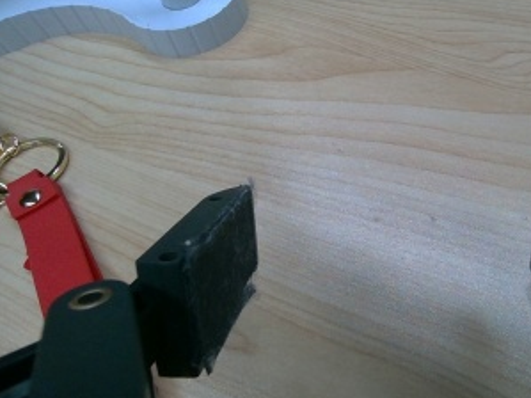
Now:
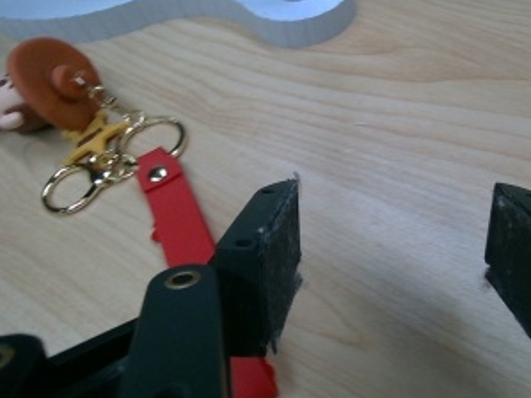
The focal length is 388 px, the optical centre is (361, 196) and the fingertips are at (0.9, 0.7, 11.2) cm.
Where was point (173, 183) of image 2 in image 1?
[49, 206]
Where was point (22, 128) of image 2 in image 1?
out of view
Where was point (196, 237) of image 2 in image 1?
[75, 259]
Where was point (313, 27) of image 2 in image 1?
[199, 34]
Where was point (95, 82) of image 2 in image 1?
out of view
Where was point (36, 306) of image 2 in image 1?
out of view
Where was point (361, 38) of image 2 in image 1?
[251, 42]
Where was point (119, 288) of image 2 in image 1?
out of view
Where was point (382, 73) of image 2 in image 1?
[272, 75]
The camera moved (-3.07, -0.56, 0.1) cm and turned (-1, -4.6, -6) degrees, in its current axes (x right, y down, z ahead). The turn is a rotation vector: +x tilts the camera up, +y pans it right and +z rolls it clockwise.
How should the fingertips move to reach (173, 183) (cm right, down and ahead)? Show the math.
Match in image 1: (49, 206)
Lens distortion: small
Corrected for the turn = (49, 206) rotated by (1, 4.6, 6) degrees = (98, 170)
Shift in x = 98 - 173 = -75 px
Pixels from centre = 98 - 361 = -263 px
Depth = (focal length * move right - pixels from centre * move ahead) / shift = (388 * (-3.07) - (-263) * 0.1) / (-75) = (-1191.16 - (-26.3)) / (-75) = -1164.86 / (-75) = 15.5 cm
Right of the camera = (x - centre x) * depth / focal length = (173 - 361) * 15.5 / 388 = -7.5 cm
Down from the camera = (y - centre y) * depth / focal length = (183 - 196) * 15.5 / 388 = -0.5 cm
Offset = (right, down, depth) - fingertips = (-7.5, -0.5, 15.5) - (0.9, 0.7, 11.2) = (-8.4, -1.2, 4.3) cm
Between the fingers? no
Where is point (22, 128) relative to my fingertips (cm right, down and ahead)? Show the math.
Match in image 1: out of view, so can't triangulate
Estimated depth ~ 16.8 cm
Right of the camera ~ -14.9 cm
Down from the camera ~ -3.0 cm
Offset = (right, down, depth) - fingertips = (-14.9, -3.0, 16.8) - (0.9, 0.7, 11.2) = (-15.8, -3.7, 5.6) cm
Between the fingers? no
